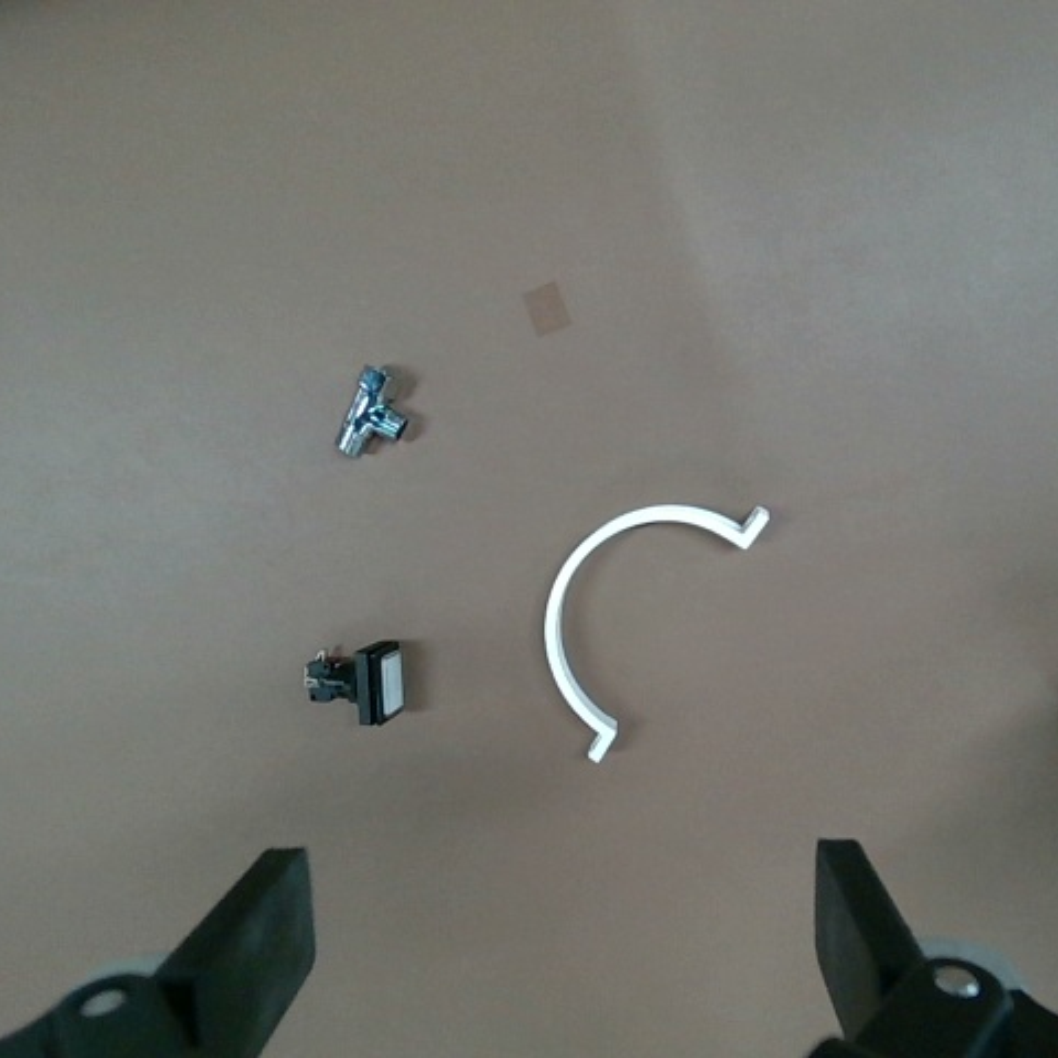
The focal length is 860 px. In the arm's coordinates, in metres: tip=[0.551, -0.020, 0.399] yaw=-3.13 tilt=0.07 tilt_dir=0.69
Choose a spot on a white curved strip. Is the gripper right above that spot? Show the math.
White curved strip: at (671, 512)
Where the gripper would land: (639, 553)
Gap right in the picture: about 0.021 m
Gap up in the picture: about 0.028 m
Picture right, in the arm's axes = (cos(yaw), sin(yaw)) = (cos(-3.13), sin(-3.13)) = (-1.000, -0.012)
Picture up, in the arm's axes = (-sin(yaw), cos(yaw)) = (0.012, -1.000)
Move = gap right * picture right + gap up * picture up = 0.021 * (-1.000, -0.012) + 0.028 * (0.012, -1.000) = (-0.021, -0.028) m
Goal = tip + move = (0.551, -0.020) + (-0.021, -0.028) = (0.530, -0.048) m
Distance to move = sqrt((-0.021)^2 + (-0.028)^2) = 0.035 m
Lined up (within 0.02 m)? 0.035 >= 0.02, so no
